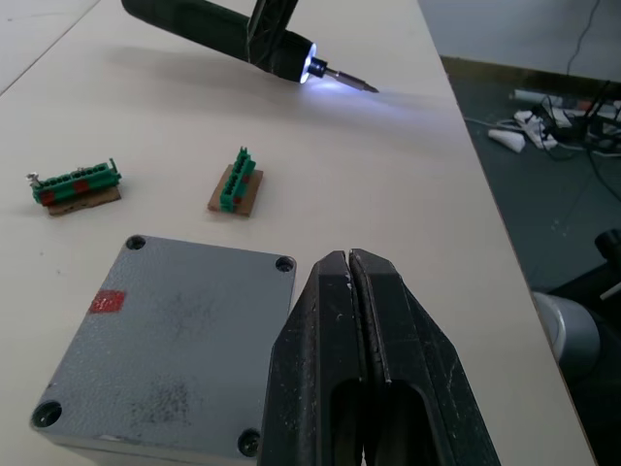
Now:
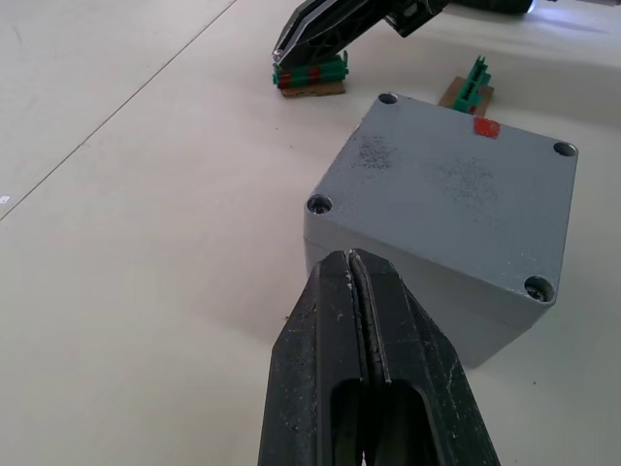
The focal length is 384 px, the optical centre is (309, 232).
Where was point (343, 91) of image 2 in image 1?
[119, 197]
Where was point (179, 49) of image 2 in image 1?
out of view
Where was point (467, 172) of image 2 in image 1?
[193, 301]
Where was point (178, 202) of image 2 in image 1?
out of view
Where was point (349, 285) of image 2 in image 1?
on the gripper
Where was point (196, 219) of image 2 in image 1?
out of view
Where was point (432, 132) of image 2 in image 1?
[165, 262]
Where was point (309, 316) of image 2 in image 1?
on the gripper
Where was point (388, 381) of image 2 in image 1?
on the gripper
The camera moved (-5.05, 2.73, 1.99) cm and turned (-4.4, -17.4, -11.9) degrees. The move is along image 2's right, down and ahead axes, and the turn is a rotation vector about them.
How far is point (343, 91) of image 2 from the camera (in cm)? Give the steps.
Match in image 1: (119, 197)
Lens distortion: small
With the camera's turn undone = (119, 197) rotated by (4.4, 17.4, 11.9) degrees = (260, 147)
Shift in x = 260 - 343 = -83 px
Pixels from centre = 260 - 309 = -49 px
Depth = (focal length * move right - pixels from centre * move ahead) / shift = (384 * (-5.05) - (-49) * 1.99) / (-83) = (-1939.2 - (-97.51)) / (-83) = -1841.69 / (-83) = 22.2 cm
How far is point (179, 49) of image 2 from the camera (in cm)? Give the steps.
Match in image 1: out of view, so can't triangulate
Depth: about 25.3 cm
